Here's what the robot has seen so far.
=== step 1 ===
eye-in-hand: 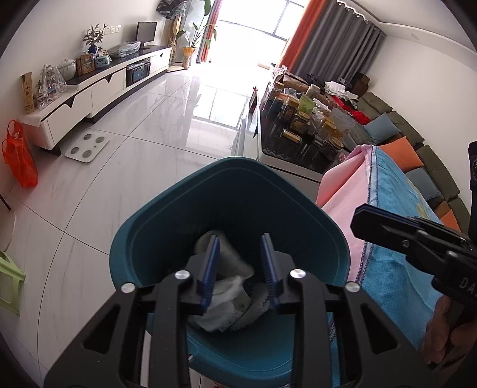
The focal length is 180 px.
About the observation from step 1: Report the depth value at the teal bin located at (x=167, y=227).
The camera is separated from the teal bin located at (x=167, y=227) by 170 millimeters.
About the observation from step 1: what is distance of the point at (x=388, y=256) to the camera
The point at (x=388, y=256) is at a depth of 117 millimeters.
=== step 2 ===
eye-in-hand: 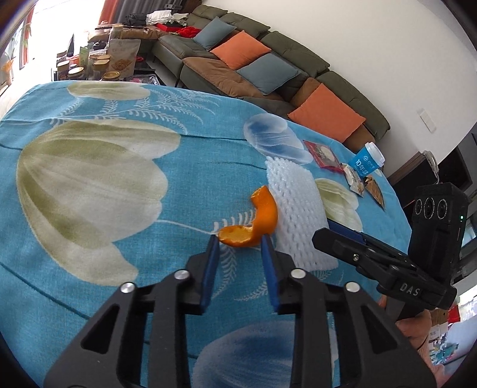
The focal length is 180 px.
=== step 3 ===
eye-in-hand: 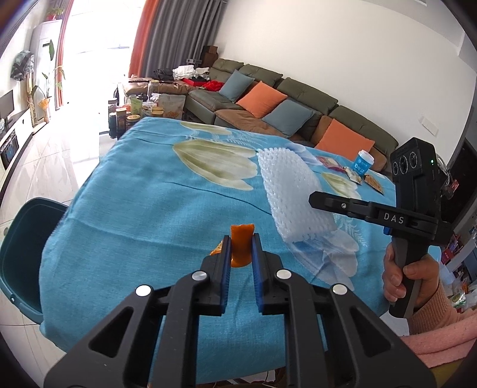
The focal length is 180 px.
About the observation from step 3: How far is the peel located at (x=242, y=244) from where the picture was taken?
From where the picture was taken, the peel located at (x=242, y=244) is about 118 millimeters away.
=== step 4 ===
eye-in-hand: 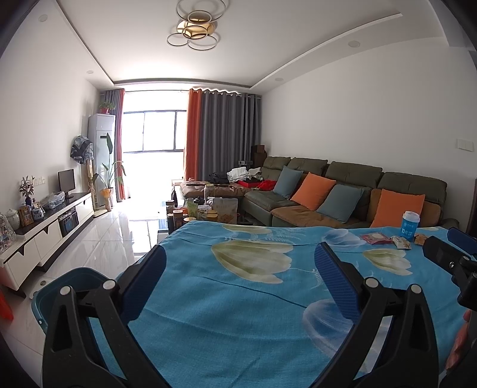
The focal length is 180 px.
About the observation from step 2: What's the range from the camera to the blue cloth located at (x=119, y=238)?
The blue cloth located at (x=119, y=238) lies at roughly 95 millimeters from the camera.
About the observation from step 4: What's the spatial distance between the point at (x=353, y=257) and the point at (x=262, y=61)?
Between the point at (x=353, y=257) and the point at (x=262, y=61), the distance is 2927 millimeters.
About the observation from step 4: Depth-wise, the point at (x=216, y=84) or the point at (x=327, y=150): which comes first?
Between the point at (x=327, y=150) and the point at (x=216, y=84), the nearer to the camera turns out to be the point at (x=327, y=150).
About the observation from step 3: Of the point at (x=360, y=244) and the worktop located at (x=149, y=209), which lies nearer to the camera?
Of the worktop located at (x=149, y=209) and the point at (x=360, y=244), the one nearer the lens is the worktop located at (x=149, y=209).
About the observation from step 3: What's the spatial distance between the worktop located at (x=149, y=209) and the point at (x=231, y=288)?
The 3D distance between the worktop located at (x=149, y=209) and the point at (x=231, y=288) comes to 124 millimeters.
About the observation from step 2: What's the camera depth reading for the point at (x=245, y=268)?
The z-distance from the camera to the point at (x=245, y=268) is 126 millimeters.
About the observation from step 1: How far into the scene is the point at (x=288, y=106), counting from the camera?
The photo places the point at (x=288, y=106) at a depth of 893 millimeters.
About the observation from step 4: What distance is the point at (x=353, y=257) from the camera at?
The range from the camera to the point at (x=353, y=257) is 305 millimeters.
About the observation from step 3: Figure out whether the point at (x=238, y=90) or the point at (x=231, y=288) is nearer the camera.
Of the point at (x=231, y=288) and the point at (x=238, y=90), the shallower in depth is the point at (x=231, y=288).
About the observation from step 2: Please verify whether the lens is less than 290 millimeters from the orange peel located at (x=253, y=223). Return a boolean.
True
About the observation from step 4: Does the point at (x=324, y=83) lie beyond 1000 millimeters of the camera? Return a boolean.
True
